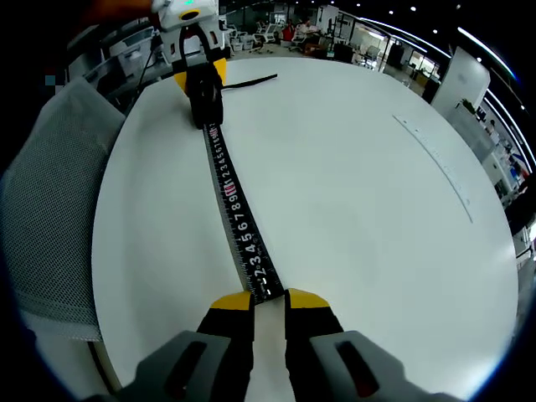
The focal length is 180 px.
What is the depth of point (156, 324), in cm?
10.3
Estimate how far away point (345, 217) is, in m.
0.163
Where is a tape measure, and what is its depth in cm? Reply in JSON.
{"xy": [257, 274], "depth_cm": 12.8}
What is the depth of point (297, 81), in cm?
33.1
